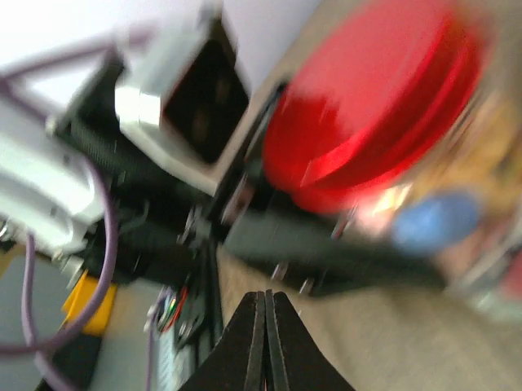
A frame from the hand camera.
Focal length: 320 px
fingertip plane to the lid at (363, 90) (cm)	2.0
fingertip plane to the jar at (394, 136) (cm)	0.9
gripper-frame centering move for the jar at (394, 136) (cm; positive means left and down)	[-3.3, -5.1]
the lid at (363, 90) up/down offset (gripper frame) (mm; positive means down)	-61
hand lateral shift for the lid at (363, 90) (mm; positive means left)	-27
